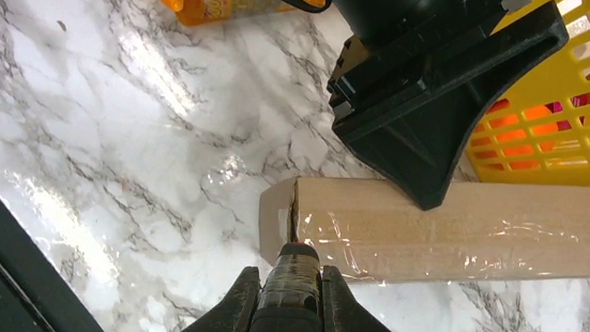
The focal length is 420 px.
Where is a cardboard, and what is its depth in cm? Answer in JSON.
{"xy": [493, 230], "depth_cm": 26.0}
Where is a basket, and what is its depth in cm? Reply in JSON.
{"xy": [571, 125], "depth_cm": 30.9}
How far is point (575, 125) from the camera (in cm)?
30.0
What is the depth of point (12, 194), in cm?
36.7
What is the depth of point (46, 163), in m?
0.373
